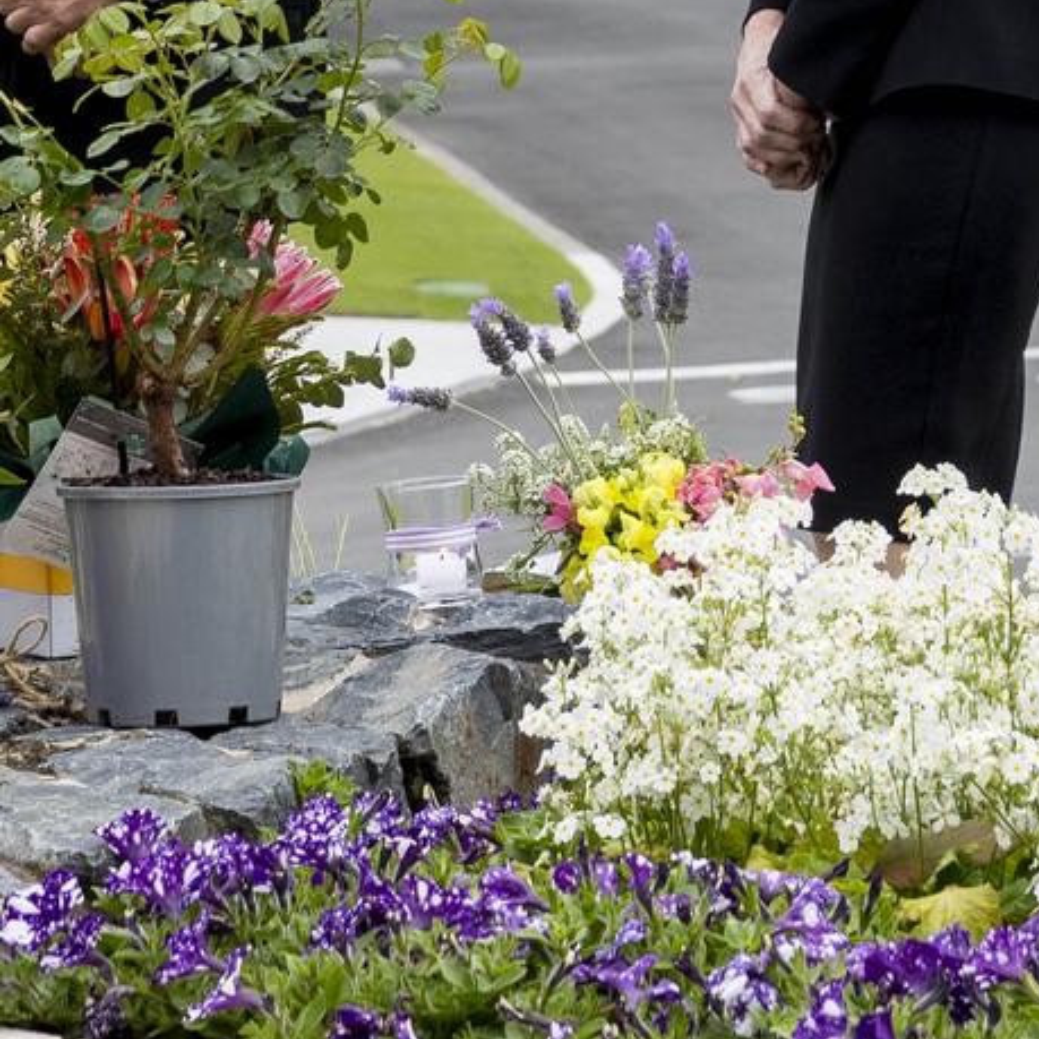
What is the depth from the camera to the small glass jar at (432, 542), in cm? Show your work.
Edges: (432, 476), (432, 607)
Actual span across the line of sight ≈ 20.7 cm
Span in pixels = 607 - 476 = 131 px
Focal length ≈ 3700 px
Distance from the camera = focal length × actual span / span in pixels = 3700 × 20.7 / 131 = 584.7 cm
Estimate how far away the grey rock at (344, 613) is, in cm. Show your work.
Edges: (289, 602), (414, 627)
Actual span across the line of sight ≈ 18.7 cm
Span in pixels = √((414 - 289)² + (627 - 602)²) = 127 px
Distance from the camera = focal length × actual span / span in pixels = 3700 × 18.7 / 127 = 544.8 cm
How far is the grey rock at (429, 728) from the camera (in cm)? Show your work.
Edges: (302, 713), (523, 713)
Actual span across the line of sight ≈ 28.4 cm
Span in pixels = 523 - 302 = 221 px
Distance from the camera = focal length × actual span / span in pixels = 3700 × 28.4 / 221 = 475.5 cm
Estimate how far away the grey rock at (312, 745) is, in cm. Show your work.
Edges: (222, 735), (402, 792)
Actual span across the line of sight ≈ 23.5 cm
Span in pixels = √((402 - 222)² + (792 - 735)²) = 189 px
Distance from the camera = focal length × actual span / span in pixels = 3700 × 23.5 / 189 = 460.1 cm
